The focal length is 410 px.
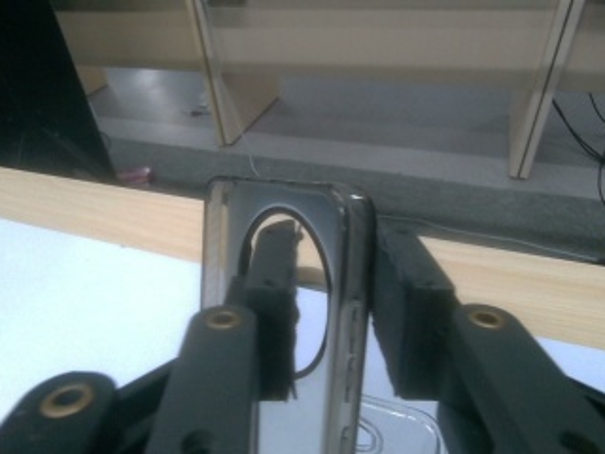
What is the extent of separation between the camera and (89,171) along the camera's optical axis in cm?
140.4

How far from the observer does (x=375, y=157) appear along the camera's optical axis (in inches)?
64.79

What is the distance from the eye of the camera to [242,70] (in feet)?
5.182

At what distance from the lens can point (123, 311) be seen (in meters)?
0.285

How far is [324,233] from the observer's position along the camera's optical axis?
0.098 m

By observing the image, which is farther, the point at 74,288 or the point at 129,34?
the point at 129,34

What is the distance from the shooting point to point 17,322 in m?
0.285

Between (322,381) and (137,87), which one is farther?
(137,87)

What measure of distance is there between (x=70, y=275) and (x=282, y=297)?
0.985 ft

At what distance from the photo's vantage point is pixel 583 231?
1.339 metres

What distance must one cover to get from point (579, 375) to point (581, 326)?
53mm

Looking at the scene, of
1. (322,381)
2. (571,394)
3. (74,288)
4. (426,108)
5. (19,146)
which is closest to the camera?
(571,394)

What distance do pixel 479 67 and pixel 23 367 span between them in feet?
4.701

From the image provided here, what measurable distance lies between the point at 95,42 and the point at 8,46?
56.3 centimetres

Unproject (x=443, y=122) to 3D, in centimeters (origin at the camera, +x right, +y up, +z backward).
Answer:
(63.6, 47.4, -186.2)

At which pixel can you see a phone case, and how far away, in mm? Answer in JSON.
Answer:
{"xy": [348, 275], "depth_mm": 95}

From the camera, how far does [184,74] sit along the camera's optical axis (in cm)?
250.8

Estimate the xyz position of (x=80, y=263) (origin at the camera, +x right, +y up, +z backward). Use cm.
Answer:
(-17.9, -3.0, -32.6)
